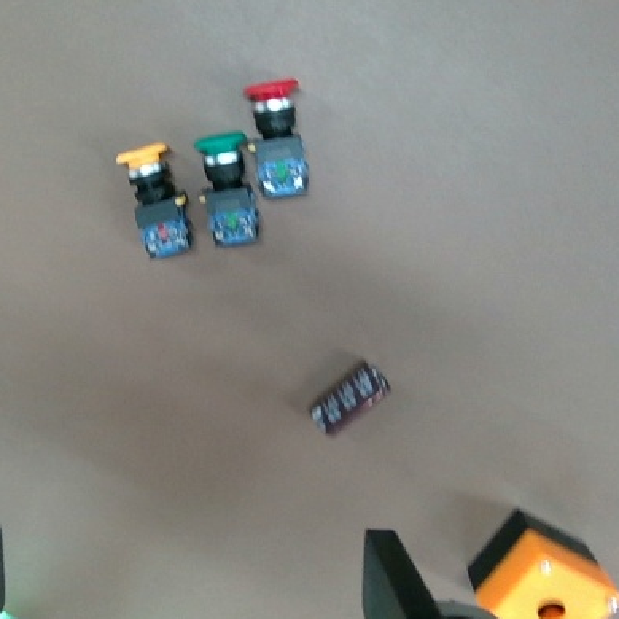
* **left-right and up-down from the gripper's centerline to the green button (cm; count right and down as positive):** 1.1, -11.8
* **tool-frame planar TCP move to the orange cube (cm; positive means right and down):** 25.6, 18.1
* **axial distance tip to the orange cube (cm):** 28.4
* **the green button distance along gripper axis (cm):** 29.5
